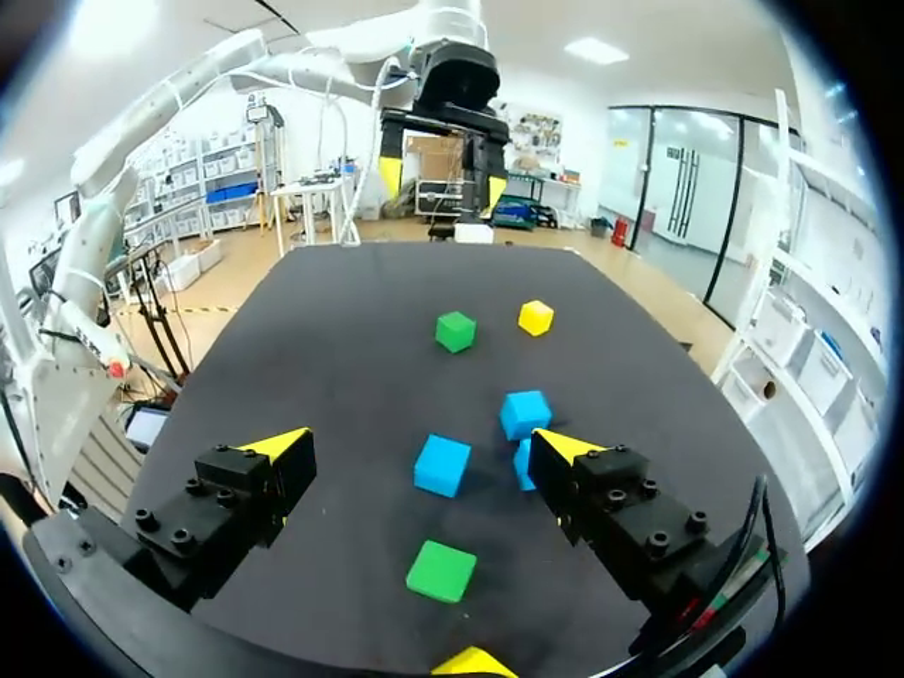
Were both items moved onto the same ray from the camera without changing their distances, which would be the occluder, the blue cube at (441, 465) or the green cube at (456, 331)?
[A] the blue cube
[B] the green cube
A
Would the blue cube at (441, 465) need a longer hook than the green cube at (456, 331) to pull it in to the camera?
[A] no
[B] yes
A
